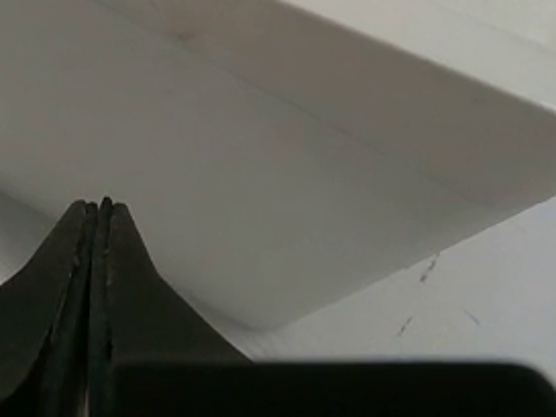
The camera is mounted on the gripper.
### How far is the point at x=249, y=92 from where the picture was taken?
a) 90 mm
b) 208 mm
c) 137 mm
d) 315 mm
b)

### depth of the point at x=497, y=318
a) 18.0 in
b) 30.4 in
a)

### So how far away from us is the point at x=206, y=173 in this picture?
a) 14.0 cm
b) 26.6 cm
b)

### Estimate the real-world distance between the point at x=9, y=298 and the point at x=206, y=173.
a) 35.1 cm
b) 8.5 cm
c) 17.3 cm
c)

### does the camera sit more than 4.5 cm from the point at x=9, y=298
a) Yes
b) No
a)

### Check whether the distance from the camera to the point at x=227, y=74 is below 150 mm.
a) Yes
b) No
b)

